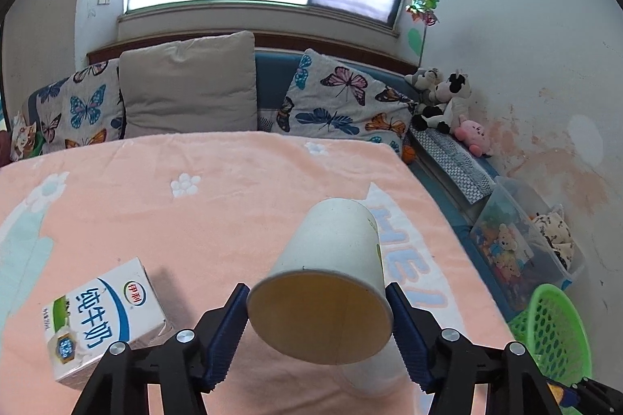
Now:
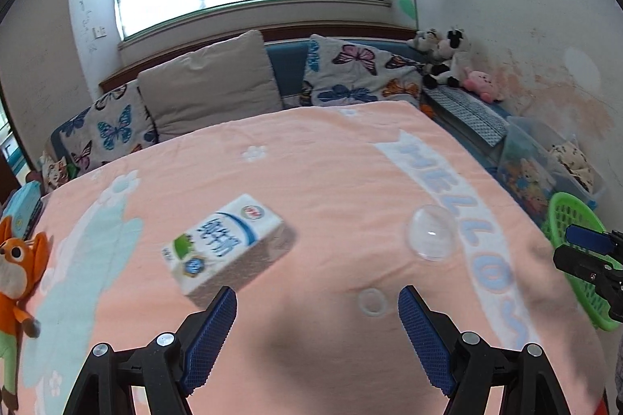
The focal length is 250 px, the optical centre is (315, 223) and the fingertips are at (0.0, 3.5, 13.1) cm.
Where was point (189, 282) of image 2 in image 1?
[59, 367]
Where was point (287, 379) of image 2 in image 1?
out of view
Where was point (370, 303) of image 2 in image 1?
out of view
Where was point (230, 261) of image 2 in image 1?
[97, 359]
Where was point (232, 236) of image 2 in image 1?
[106, 322]
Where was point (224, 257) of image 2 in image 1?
[93, 350]
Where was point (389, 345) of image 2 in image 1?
out of view
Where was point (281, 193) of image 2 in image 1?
[195, 254]
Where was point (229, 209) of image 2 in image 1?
[112, 279]
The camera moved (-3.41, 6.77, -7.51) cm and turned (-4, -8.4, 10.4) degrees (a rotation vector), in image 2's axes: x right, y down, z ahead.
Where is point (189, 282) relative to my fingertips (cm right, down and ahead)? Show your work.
Same point in image 1: (59, 367)
Lens distortion: too large to triangulate
Estimated depth ≈ 17.6 cm
Right of the camera ≈ -10.0 cm
Down from the camera ≈ 4.7 cm
Offset = (right, down, depth) − fingertips = (-10.0, 4.7, 17.6) − (0.0, 3.5, 13.1) = (-10.0, 1.2, 4.5) cm
Between the fingers? no
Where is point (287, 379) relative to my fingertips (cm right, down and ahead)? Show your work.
Same point in image 1: out of view, so can't triangulate
Estimated depth ≈ 16.7 cm
Right of the camera ≈ -2.2 cm
Down from the camera ≈ 12.1 cm
Offset = (right, down, depth) − fingertips = (-2.2, 12.1, 16.7) − (0.0, 3.5, 13.1) = (-2.2, 8.6, 3.6) cm
Between the fingers? no
